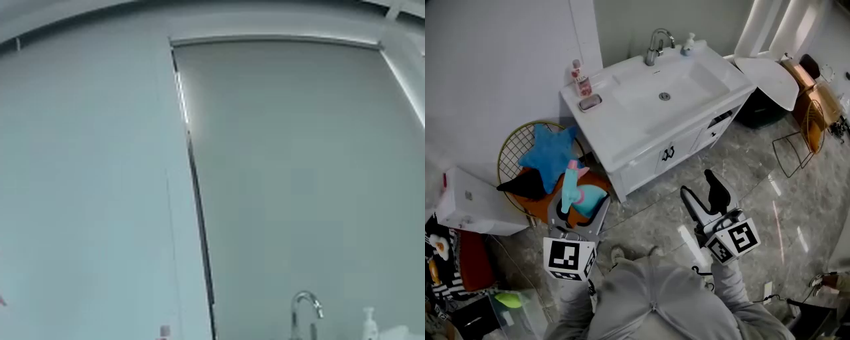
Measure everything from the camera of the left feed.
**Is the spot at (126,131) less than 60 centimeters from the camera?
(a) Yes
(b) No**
b

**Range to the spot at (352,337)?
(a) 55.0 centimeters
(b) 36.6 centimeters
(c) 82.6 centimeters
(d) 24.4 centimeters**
c

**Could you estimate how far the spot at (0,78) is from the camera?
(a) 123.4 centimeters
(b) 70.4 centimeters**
a

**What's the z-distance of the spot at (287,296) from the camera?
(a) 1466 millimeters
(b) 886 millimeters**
b

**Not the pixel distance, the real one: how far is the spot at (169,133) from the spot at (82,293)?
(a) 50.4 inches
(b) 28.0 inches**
b

